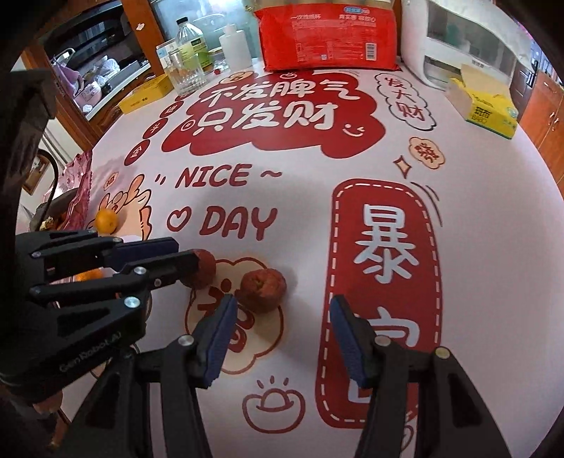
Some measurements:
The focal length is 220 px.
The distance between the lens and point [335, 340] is 13.4 centimetres.
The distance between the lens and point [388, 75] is 29.8 centimetres.
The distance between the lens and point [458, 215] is 15.7 centimetres.
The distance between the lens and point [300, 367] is 12.9 centimetres.
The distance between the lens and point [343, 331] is 9.6 centimetres.
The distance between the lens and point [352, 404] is 11.1 centimetres.
